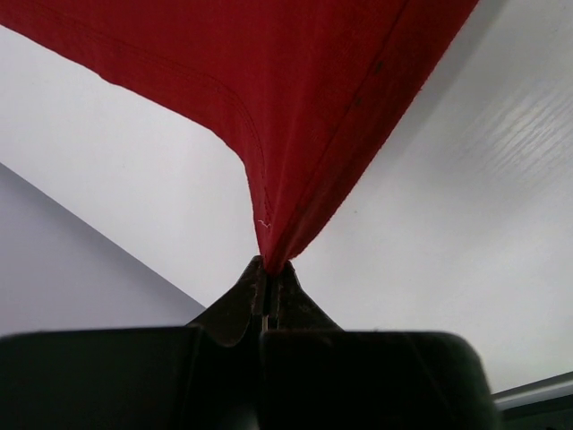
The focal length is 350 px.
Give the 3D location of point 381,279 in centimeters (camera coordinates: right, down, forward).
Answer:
(6.4, 4.1, 24.0)

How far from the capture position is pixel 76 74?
0.260 m

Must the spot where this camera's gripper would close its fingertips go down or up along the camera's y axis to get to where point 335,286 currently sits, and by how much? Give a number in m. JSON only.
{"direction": "down", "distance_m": 0.035}

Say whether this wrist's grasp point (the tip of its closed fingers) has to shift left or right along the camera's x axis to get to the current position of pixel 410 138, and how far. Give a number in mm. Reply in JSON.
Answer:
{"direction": "right", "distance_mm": 64}

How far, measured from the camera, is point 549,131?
0.137m

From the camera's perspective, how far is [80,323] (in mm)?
409

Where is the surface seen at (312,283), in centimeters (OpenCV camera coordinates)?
(1.8, 5.1, 28.1)

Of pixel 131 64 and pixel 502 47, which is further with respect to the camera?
pixel 131 64

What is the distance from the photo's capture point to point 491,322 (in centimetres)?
21.6

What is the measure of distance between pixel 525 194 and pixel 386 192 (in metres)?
0.064

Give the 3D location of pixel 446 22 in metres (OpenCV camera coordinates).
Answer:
(0.056, -0.070, 0.123)

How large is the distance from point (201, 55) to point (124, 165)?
0.155 metres

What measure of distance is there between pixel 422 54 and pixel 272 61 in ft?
0.225

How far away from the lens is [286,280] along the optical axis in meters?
0.107

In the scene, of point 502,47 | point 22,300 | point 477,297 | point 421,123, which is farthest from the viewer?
point 22,300

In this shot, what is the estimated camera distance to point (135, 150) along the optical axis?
11.21 inches

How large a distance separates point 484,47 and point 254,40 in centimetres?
9.9

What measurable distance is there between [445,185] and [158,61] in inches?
7.14

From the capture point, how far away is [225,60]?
187mm

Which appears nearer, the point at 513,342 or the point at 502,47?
the point at 502,47

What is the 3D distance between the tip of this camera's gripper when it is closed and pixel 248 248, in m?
0.149

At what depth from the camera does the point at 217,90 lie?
8.07 inches

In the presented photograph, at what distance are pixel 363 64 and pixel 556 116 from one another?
7.7cm

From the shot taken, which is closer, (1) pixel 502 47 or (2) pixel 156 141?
(1) pixel 502 47

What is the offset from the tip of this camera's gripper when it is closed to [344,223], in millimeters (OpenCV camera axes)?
(41, -14, 74)

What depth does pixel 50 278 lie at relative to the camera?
16.79 inches

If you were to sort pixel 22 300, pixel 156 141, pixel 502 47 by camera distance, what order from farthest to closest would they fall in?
pixel 22 300 → pixel 156 141 → pixel 502 47
